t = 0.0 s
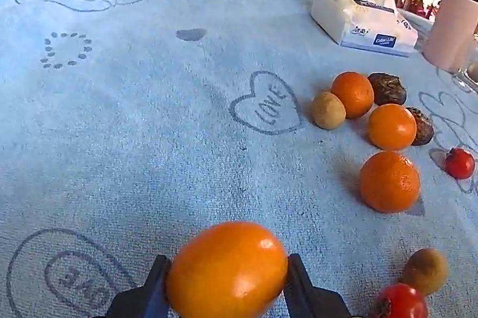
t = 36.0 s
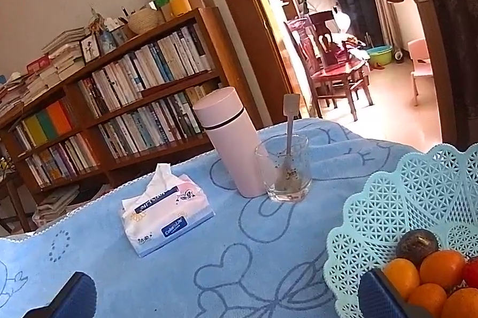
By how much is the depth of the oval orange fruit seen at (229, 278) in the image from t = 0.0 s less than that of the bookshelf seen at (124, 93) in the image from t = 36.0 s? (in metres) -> 1.403
